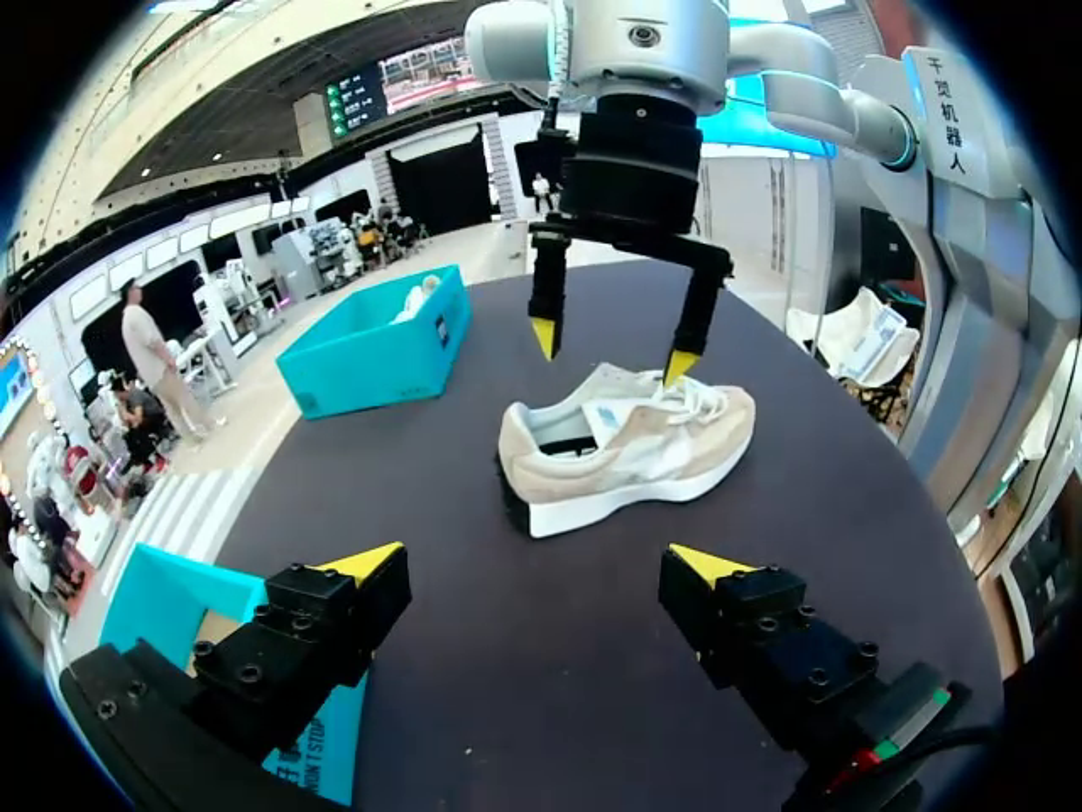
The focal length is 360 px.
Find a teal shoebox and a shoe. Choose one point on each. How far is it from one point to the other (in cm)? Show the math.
Teal shoebox: at (355, 362), depth ≈ 52.4 cm
Shoe: at (629, 440), depth ≈ 28.6 cm
Offset in the image plane ≈ 38.4 cm
Depth offset = 52.4 - 28.6 = 23.8 cm
Straight-line distance = √(offset in the image plane² + depth offset²) = √(38.4² + 23.8²) = 45.2 cm
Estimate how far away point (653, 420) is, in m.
0.289
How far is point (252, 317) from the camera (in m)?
4.607
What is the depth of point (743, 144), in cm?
96.7
